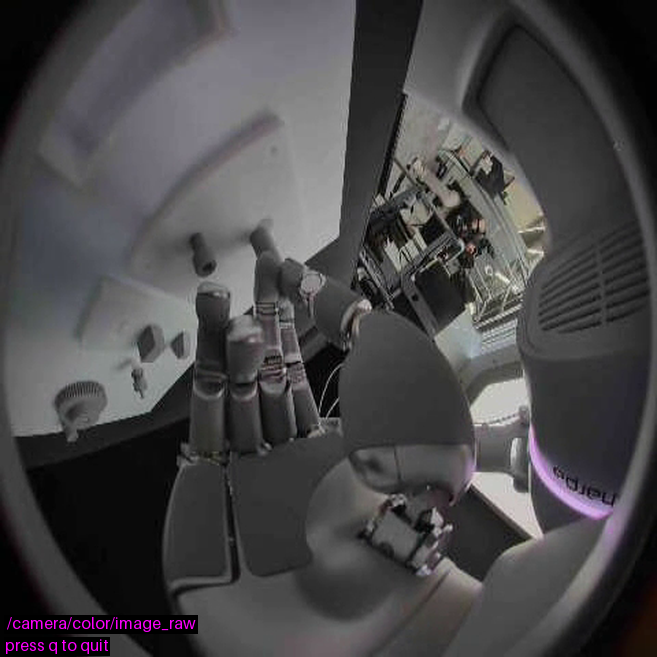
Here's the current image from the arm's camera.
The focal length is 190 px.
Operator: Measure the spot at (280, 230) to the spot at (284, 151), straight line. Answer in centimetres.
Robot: ~6.4cm
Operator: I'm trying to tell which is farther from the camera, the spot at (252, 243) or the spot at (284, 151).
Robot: The spot at (252, 243)
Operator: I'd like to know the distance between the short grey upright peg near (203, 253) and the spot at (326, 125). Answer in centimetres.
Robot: ~9.9cm
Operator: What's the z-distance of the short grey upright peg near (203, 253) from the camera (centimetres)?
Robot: ~8.7cm
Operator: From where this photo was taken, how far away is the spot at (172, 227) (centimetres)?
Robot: ~7.4cm
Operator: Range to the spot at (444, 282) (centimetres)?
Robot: ~101.4cm
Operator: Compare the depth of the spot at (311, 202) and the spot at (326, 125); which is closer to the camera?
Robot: The spot at (326, 125)
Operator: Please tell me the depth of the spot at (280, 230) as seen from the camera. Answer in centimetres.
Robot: ~14.8cm
